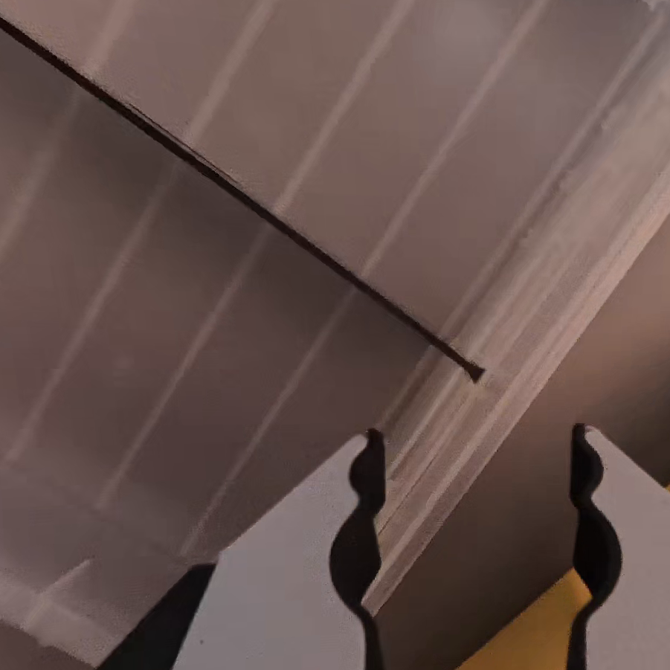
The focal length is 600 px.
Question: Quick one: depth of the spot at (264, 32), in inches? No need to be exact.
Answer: ~9 inches

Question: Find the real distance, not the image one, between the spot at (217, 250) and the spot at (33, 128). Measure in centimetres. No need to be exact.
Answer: ~7 centimetres

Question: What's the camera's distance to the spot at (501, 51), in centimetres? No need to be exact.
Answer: ~22 centimetres

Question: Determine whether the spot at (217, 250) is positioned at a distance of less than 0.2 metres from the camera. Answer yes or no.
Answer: No

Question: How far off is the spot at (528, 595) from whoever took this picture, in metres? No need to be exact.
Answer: ~0.22 metres

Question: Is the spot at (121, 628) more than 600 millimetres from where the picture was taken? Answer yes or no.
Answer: No

